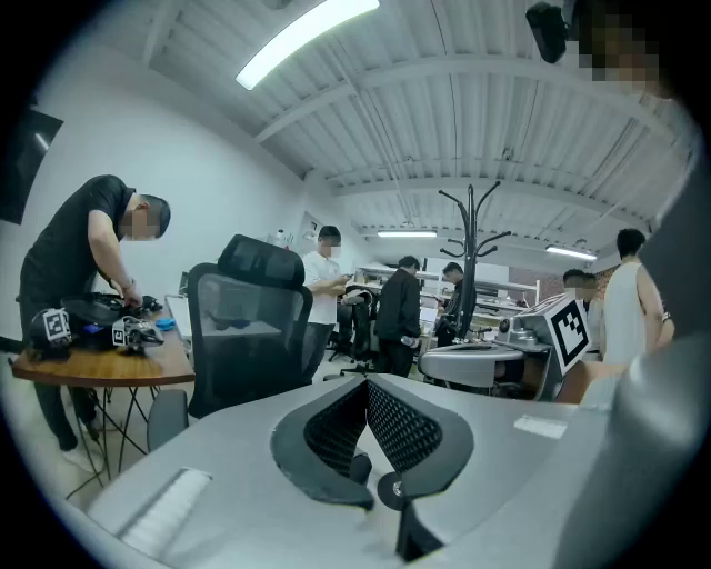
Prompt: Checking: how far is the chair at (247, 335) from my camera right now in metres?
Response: 0.5

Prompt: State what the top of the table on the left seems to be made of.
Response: The tabletop seems to be made of wood.

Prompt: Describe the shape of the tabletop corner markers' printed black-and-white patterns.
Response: They are square patterns made up of smaller black and white blocks.

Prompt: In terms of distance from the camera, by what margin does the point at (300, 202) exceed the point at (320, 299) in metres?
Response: 0.9

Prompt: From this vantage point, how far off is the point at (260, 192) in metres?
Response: 1.7

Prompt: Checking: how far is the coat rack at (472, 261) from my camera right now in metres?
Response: 0.6

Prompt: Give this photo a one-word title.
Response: Workshop

